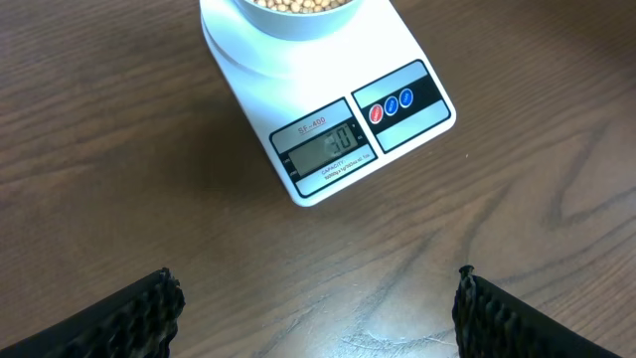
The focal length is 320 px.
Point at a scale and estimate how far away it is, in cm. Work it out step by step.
Pixel: (341, 94)
Edge pixels: (243, 110), (403, 22)
Size in the image = sqrt((403 - 243)**2 + (110 - 22)**2) = 183 px
Real size ~ 15.1 cm
Depth = focal length * real size / size in the image = 320 * 15.1 / 183 = 26.4 cm
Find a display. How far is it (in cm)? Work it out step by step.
Pixel: (336, 142)
Edge pixels: (294, 164), (352, 133)
Size in the image = sqrt((352 - 294)**2 + (164 - 133)**2) = 66 px
Real size ~ 5.1 cm
Depth = focal length * real size / size in the image = 320 * 5.1 / 66 = 24.7 cm
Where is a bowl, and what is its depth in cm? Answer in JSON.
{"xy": [292, 26], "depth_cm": 20.7}
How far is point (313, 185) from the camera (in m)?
0.24
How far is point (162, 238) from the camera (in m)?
0.24
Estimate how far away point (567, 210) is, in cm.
27.2
